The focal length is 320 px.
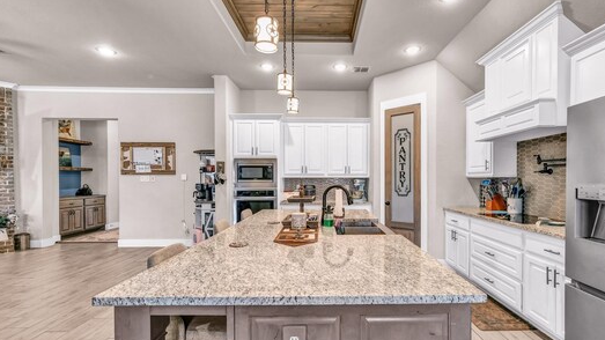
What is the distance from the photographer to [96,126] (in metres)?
8.92

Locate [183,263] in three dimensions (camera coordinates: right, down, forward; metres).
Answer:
(-0.52, 0.41, 1.42)

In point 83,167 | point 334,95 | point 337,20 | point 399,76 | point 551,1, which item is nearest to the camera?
point 551,1

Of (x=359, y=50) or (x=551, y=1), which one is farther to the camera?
(x=359, y=50)

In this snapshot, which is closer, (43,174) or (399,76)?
(399,76)

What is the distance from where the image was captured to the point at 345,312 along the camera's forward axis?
102 cm

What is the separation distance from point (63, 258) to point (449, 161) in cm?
610

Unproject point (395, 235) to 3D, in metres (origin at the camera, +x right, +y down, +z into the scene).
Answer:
(0.61, 0.43, 2.01)

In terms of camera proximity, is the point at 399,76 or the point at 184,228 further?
the point at 184,228

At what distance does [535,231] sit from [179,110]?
574 cm

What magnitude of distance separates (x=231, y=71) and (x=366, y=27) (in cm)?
232

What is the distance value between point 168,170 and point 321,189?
2828 mm

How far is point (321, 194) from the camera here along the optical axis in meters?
5.69

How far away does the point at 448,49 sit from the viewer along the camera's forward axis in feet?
12.7

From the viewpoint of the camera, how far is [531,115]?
8.15 feet

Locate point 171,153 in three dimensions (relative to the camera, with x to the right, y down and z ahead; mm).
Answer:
(-2374, -295, 6068)

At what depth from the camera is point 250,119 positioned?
5.32 meters

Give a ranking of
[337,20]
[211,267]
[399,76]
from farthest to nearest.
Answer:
[399,76]
[337,20]
[211,267]

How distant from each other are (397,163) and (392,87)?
1.17 m

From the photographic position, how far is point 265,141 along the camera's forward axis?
17.4 ft

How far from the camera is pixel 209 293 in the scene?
102 centimetres

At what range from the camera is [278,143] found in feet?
17.3

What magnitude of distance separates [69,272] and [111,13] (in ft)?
11.1
